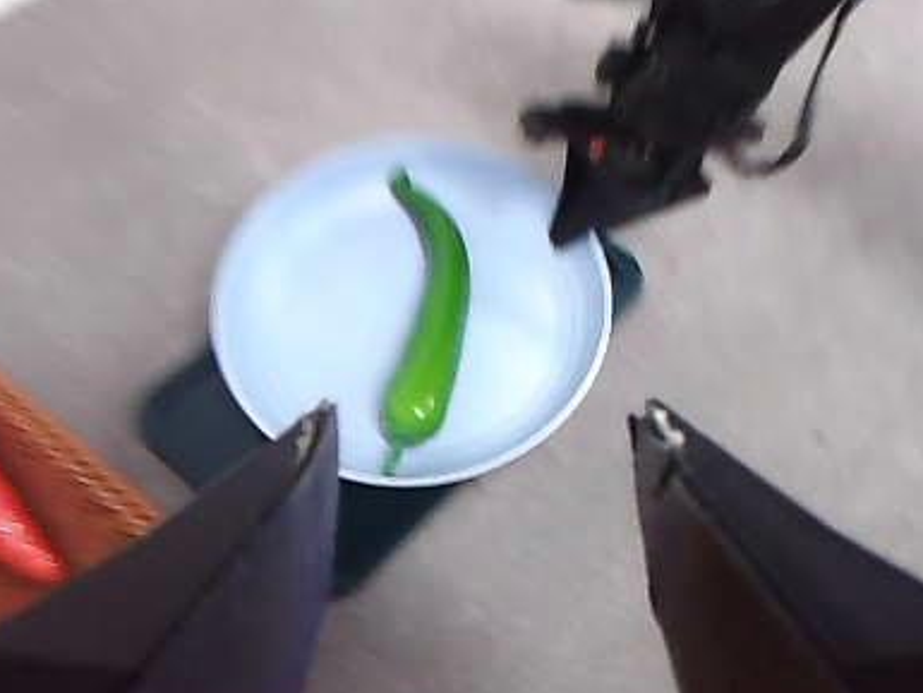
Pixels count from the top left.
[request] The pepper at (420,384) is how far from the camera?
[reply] I'd estimate 56.0 cm.
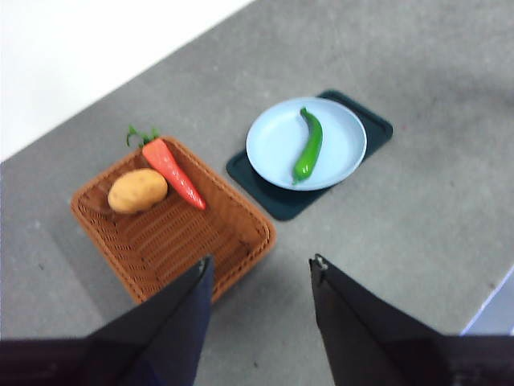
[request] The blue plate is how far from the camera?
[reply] I'd estimate 66.3 cm.
